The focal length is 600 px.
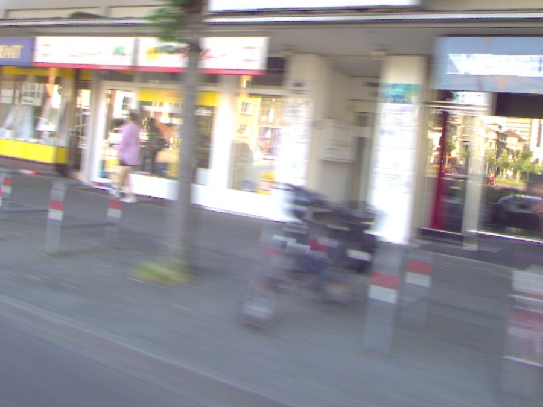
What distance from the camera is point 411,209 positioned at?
958 cm

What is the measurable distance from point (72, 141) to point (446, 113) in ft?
28.3

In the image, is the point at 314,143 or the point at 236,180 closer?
the point at 314,143

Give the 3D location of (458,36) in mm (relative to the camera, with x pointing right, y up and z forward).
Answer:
(2391, 2051, 7378)

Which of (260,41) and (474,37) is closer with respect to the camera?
(474,37)

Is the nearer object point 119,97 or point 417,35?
point 417,35

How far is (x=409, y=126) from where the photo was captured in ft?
30.6

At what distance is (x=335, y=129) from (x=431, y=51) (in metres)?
2.83

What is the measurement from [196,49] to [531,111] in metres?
6.03

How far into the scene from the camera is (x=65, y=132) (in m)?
15.0

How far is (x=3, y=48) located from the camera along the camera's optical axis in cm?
1218

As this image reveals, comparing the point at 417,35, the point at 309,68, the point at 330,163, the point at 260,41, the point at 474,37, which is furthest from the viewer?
the point at 330,163

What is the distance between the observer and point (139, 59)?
33.5ft

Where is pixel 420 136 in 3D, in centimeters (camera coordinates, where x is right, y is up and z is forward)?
(244, 106, 960)

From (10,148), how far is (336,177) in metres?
8.08

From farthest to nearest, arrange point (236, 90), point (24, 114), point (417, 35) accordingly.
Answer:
point (24, 114)
point (236, 90)
point (417, 35)

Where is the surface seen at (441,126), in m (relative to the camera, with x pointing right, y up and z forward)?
(2.99, 1.31, 10.30)

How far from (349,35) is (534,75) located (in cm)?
276

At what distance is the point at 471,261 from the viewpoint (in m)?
8.59

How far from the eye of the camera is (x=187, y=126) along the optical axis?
20.0 feet

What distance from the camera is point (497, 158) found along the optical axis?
14.4m

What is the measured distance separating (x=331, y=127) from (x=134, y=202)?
3.91m

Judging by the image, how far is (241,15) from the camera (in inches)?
342
